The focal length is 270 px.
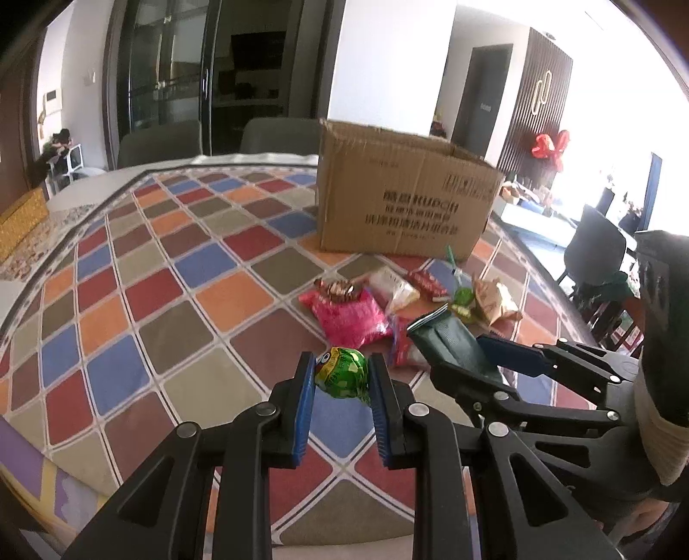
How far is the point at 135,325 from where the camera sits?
0.21 meters

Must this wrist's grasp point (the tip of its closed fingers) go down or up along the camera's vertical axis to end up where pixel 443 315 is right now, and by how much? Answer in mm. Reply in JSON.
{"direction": "up", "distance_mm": 19}

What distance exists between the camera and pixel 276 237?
0.35 metres

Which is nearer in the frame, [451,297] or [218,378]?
[218,378]

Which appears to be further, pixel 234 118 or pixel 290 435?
pixel 234 118

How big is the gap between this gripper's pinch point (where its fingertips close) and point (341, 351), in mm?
16

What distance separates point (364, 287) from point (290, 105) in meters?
1.61

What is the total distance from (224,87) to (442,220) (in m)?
3.74

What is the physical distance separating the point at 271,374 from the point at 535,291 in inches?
16.40

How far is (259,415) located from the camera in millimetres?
72

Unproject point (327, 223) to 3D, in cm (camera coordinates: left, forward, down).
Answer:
(1.7, 30.8, -8.3)

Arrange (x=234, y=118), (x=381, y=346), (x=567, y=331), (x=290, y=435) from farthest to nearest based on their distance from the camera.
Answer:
(x=234, y=118), (x=567, y=331), (x=381, y=346), (x=290, y=435)

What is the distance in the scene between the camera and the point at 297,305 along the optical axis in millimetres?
268

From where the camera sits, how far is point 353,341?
0.727 ft

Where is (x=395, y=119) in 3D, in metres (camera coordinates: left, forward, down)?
(-0.307, 1.248, -0.981)

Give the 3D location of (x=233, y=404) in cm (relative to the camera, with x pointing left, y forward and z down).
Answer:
(8.5, 18.2, 8.8)

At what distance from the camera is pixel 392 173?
0.27m

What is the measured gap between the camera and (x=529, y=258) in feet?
1.44

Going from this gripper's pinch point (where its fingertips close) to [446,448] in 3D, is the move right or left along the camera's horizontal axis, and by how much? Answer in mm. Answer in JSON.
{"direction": "right", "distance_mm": 28}

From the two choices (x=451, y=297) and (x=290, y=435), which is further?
(x=451, y=297)

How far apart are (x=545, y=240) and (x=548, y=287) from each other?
2.70 metres

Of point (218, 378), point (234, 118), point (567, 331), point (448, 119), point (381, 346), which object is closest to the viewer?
point (218, 378)

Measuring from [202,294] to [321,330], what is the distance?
0.14 metres

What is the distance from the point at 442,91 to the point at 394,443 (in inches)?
175.02

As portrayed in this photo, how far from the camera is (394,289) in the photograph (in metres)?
0.26

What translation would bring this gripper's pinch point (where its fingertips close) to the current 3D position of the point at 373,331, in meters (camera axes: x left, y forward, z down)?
(-0.028, 0.098, -0.001)

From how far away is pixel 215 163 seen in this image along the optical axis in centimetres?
60.1
